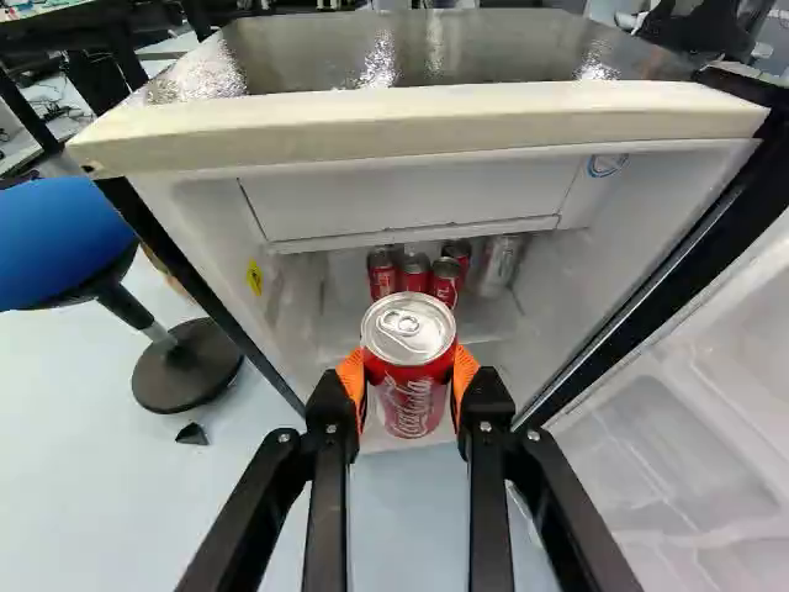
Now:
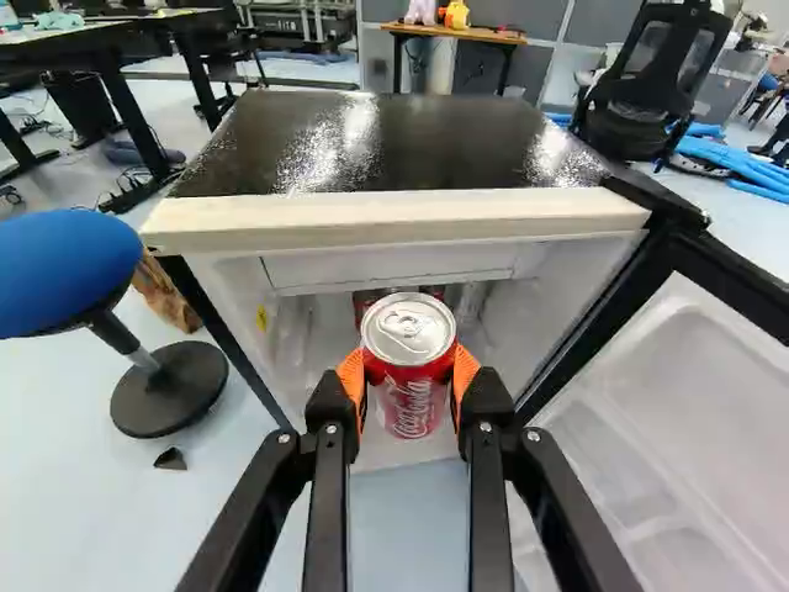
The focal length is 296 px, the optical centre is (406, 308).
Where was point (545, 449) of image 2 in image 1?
on the gripper
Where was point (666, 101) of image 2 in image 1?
[722, 42]
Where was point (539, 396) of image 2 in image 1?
[584, 372]
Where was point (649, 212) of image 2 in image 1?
[766, 111]
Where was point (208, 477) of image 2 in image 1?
[228, 454]
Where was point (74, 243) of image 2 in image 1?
[69, 208]
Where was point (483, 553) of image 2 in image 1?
on the gripper
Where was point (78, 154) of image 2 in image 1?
hidden
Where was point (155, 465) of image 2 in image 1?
[177, 440]
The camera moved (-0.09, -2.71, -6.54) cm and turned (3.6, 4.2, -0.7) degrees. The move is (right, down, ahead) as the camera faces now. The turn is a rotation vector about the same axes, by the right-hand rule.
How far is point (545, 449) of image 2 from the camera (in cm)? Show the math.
Same point in image 1: it moves with the camera, so can't triangulate
Depth by eye: about 11.6 cm
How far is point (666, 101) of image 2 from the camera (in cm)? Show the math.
Same point in image 1: (722, 42)
Lens distortion: too large to triangulate
Depth by eye: about 132.6 cm
